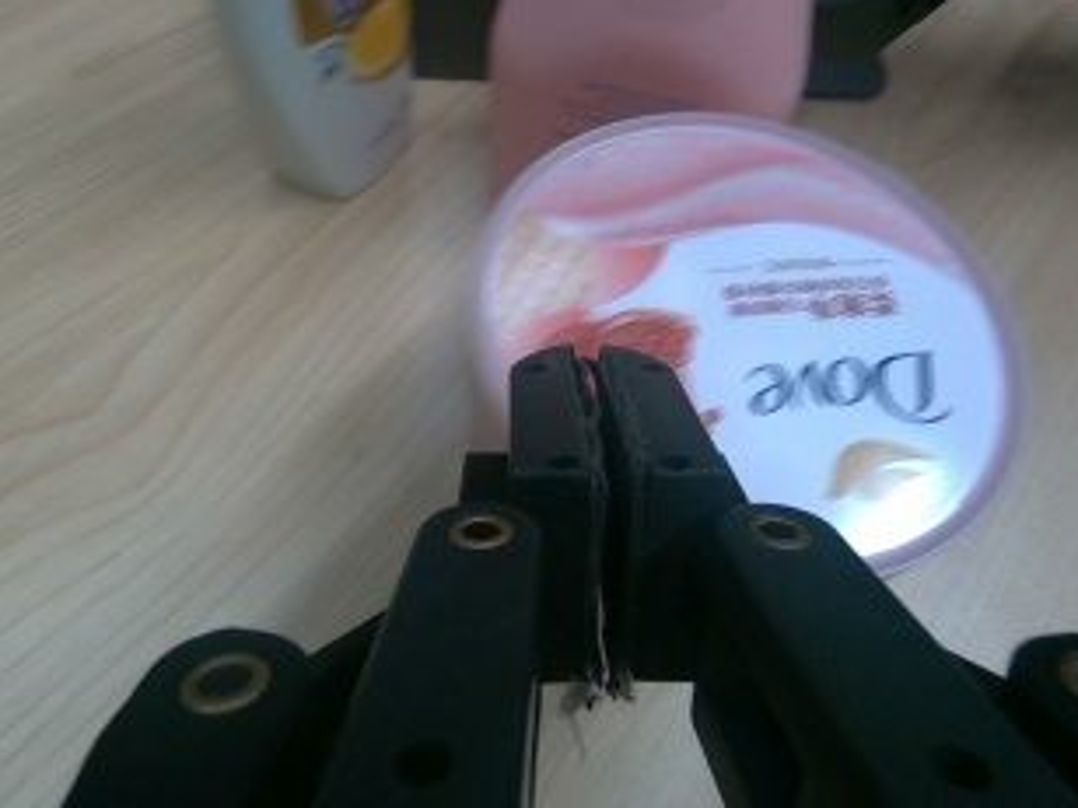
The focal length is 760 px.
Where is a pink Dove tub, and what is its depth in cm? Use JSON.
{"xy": [750, 365], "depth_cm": 11.1}
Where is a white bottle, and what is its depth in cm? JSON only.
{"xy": [323, 64], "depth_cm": 18.4}
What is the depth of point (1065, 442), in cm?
20.5
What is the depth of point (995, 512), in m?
0.193
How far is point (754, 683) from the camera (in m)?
0.064
